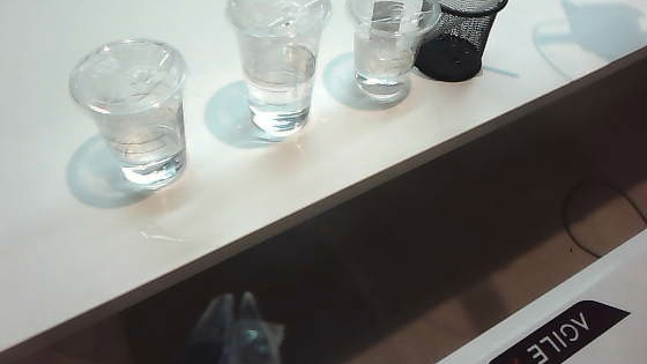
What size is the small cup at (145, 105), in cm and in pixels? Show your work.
Actual size ≈ 13.8 cm
Endpoints: (106, 44), (184, 165)
Size in the image = √((184 - 106)² + (165 - 44)²) = 144 px
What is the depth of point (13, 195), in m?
0.51
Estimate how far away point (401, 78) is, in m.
0.57
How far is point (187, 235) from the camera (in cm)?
47.8
